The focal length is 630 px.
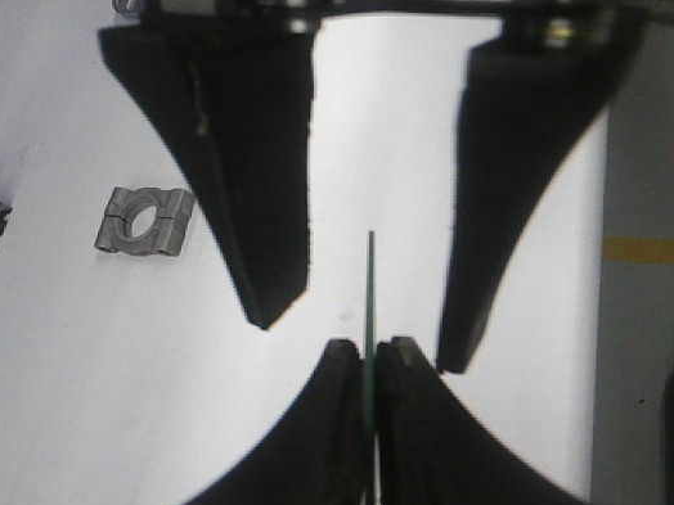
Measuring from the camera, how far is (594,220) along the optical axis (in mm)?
279

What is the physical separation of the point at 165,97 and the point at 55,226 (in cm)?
31.7

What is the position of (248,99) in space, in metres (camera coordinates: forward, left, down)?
(0.120, 0.017, -0.029)

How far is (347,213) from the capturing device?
327 mm

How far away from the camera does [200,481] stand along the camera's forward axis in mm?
303

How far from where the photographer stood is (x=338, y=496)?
73mm

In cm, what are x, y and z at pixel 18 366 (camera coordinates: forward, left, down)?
(37.0, 17.9, 6.4)

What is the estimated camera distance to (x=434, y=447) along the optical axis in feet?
0.266

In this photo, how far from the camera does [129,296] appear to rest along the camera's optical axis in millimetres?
359

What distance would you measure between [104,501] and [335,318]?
143 millimetres

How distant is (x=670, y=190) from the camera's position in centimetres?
98.3

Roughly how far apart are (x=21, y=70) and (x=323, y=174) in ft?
0.904

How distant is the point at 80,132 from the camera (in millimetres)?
426

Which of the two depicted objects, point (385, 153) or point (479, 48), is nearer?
point (479, 48)

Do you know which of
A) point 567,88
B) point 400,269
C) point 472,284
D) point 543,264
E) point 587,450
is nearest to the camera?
point 567,88

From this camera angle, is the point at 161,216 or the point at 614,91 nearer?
the point at 614,91

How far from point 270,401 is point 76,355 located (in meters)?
0.124

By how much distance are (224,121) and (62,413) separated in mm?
283

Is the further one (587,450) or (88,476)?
(88,476)

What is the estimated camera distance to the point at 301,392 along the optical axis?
102 millimetres

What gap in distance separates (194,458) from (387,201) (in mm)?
156

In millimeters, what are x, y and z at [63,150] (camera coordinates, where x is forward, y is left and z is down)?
(425, 179, -67)

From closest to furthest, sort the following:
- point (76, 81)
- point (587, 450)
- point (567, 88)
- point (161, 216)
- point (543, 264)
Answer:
point (567, 88)
point (587, 450)
point (543, 264)
point (161, 216)
point (76, 81)
